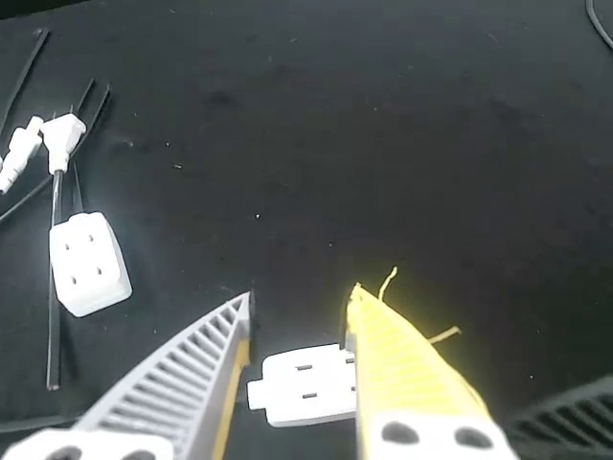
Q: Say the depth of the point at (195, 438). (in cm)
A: 7.8
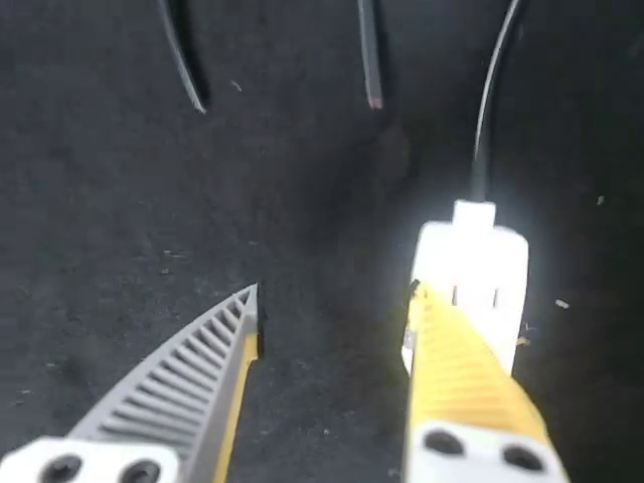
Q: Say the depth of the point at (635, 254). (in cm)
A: 14.6
